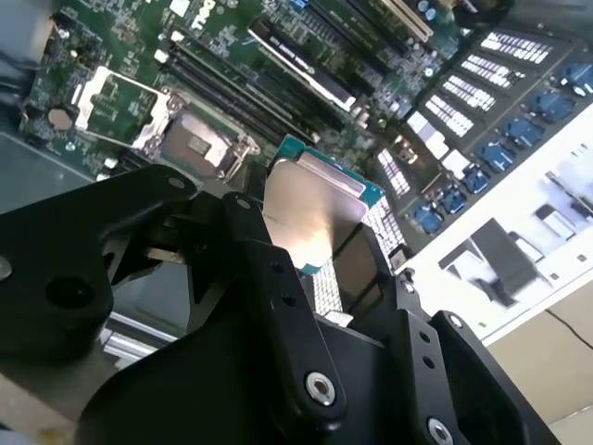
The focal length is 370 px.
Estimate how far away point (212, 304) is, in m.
0.094
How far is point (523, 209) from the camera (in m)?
0.424
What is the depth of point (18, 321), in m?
0.054
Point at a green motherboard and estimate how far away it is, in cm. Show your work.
Location: (122, 57)
Edge pixels: (32, 88), (423, 88)
Size in pixels = 423 - 32 = 391 px
Physical size ≈ 34.8 cm
Depth = focal length · physical size / size in pixels = 370 · 34.8 / 391 = 32.9 cm
